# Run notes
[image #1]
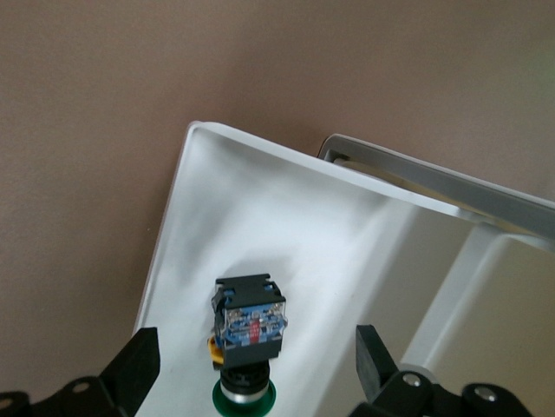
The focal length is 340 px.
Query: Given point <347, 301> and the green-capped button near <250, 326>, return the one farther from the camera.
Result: Point <347, 301>.
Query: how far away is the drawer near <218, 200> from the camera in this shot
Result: It's about 17.9 cm away.
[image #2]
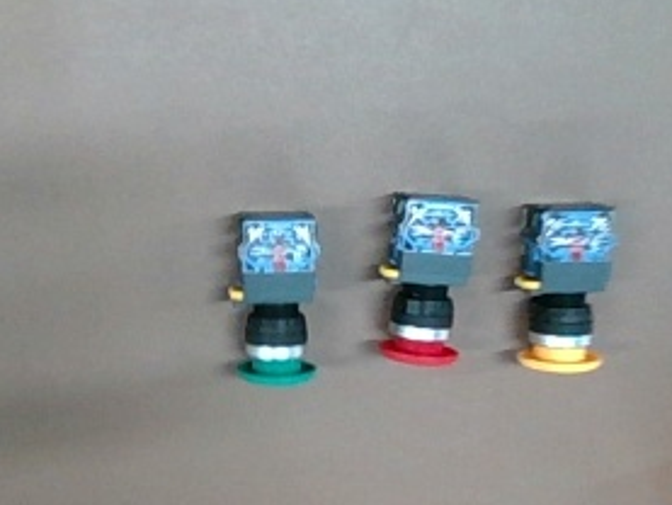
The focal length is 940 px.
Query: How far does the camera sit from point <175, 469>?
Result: That's 45.7 cm.
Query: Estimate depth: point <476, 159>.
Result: It's about 44.9 cm away.
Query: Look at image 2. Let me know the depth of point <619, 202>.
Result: I'd say 46.4 cm.
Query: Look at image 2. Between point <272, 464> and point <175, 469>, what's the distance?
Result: About 4.9 cm, straight-line.
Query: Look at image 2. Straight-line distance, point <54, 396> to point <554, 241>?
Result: Roughly 24.4 cm in a straight line.
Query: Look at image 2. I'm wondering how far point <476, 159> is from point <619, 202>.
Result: Looks like 7.4 cm.
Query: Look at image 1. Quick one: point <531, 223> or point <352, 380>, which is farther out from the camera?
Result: My answer is point <352, 380>.
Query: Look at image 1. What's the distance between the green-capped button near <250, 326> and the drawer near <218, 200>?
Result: Approximately 7.1 cm.
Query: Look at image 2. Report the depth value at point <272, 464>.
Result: It's 46.4 cm away.
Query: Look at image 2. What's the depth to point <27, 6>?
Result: Approximately 40.6 cm.
